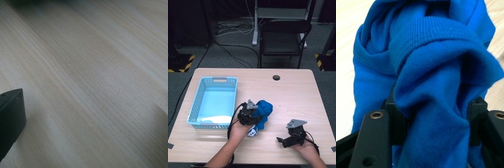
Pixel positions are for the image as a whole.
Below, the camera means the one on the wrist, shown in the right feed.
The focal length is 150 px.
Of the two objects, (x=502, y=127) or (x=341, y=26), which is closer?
(x=502, y=127)

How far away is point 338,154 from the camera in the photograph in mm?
63

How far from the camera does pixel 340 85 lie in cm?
17.0

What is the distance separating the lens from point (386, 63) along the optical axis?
0.281ft

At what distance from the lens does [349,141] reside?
2.65 inches

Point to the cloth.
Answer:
(437, 70)

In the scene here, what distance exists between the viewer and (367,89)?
0.094 m

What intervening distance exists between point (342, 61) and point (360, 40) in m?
0.110

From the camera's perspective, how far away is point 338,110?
0.513ft

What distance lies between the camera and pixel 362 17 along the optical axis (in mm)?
233

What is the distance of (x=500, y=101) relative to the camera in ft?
0.597

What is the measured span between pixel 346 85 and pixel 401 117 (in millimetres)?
124

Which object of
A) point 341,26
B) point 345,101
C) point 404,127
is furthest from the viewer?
point 341,26

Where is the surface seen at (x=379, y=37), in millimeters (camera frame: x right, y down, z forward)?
(-23, -26, 86)

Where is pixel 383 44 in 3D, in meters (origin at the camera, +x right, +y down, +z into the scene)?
(-0.021, -0.022, 0.084)

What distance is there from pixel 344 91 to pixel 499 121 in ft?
0.511

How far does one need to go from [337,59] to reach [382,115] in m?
0.151

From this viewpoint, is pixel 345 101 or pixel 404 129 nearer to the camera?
pixel 404 129
